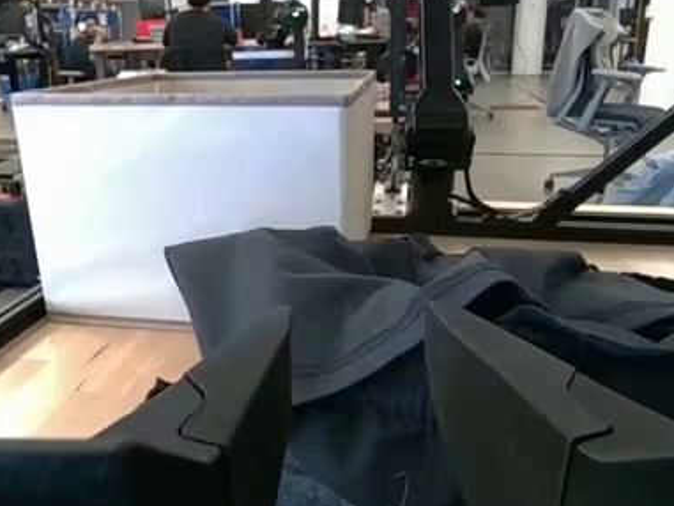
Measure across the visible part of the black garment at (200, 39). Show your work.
True size ≈ 45.0 cm
Endpoints: (163, 39), (236, 39)
Apparent size = 236 − 163 = 73 px
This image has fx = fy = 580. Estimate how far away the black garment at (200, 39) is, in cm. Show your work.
Distance from the camera = focal length × true size ÷ apparent size = 580 × 45.0 ÷ 73 = 357.5 cm
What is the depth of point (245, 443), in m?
0.063
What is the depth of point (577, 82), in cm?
321.2
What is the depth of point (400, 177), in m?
0.804
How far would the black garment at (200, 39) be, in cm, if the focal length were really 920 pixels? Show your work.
Distance from the camera = focal length × true size ÷ apparent size = 920 × 45.0 ÷ 73 = 567.1 cm
